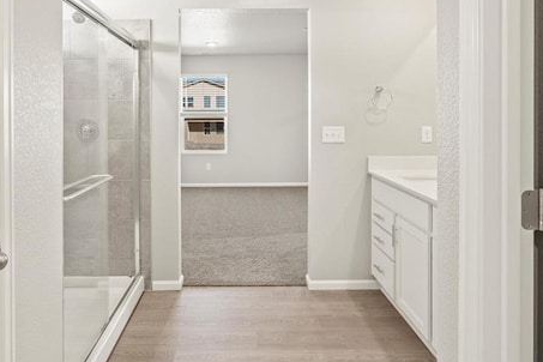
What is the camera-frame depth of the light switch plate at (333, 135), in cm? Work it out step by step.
Opposite edges: (321, 134), (345, 134)
Physical span across the line of sight ≈ 18.6 cm
Span in the image = 345 − 321 = 24 px
Focal length ≈ 450 px
Distance = focal length × physical span ÷ span in the image = 450 × 18.6 ÷ 24 = 348.8 cm
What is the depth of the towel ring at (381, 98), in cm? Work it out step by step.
Opposite edges: (380, 85), (380, 113)
Physical span across the line of sight ≈ 21.7 cm
Span in the image = 113 − 85 = 28 px
Distance = focal length × physical span ÷ span in the image = 450 × 21.7 ÷ 28 = 348.8 cm
